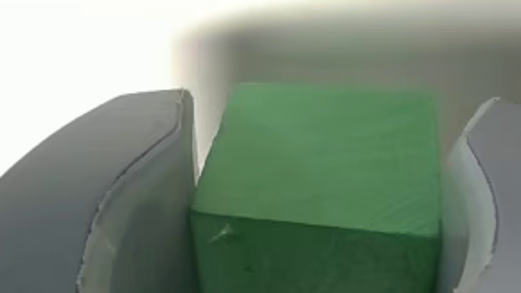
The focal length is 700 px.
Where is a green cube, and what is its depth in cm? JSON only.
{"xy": [320, 223], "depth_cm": 10.2}
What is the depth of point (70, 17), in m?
0.170
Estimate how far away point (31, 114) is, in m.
0.192
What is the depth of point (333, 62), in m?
0.160
